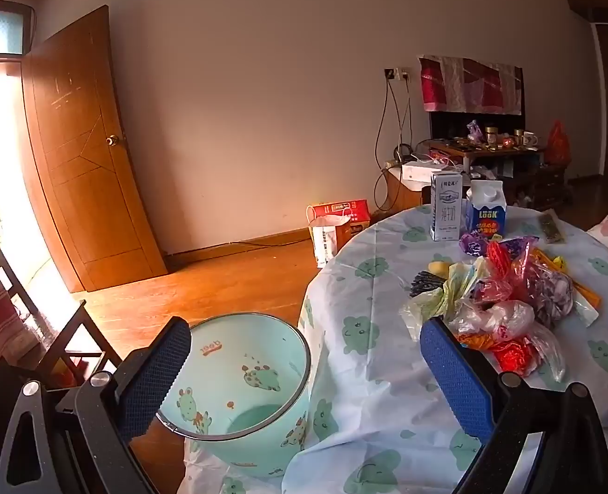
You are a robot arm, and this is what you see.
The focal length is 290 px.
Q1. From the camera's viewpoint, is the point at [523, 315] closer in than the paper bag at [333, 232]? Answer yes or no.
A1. Yes.

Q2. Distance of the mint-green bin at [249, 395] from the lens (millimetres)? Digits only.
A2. 493

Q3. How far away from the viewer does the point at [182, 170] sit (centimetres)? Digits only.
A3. 166

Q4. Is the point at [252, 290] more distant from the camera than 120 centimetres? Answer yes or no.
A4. Yes.

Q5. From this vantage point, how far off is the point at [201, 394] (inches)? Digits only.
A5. 17

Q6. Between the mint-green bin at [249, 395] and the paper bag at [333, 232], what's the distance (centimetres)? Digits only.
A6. 111

